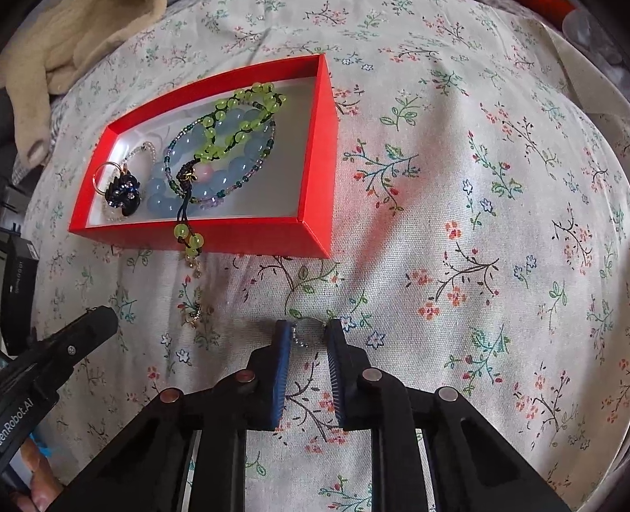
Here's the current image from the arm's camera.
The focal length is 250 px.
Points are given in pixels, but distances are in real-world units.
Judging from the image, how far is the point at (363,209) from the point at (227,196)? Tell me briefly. Estimated: 74 millimetres.
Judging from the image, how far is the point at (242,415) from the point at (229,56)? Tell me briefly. Estimated: 331 millimetres.
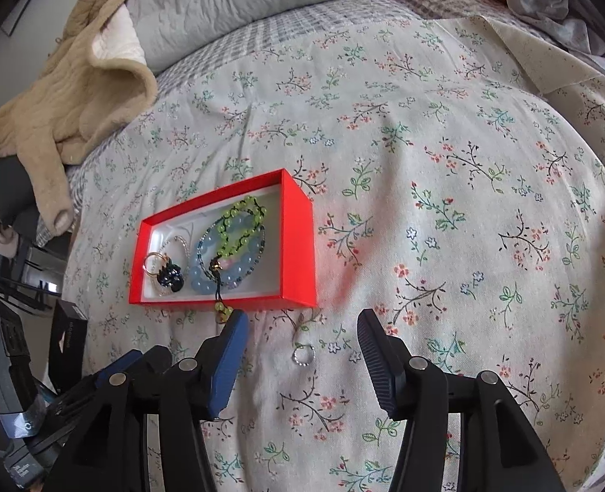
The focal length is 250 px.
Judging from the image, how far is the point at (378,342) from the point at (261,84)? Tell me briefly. Estimated: 397 millimetres.
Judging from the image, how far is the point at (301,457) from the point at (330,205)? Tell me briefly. Estimated: 215 millimetres.
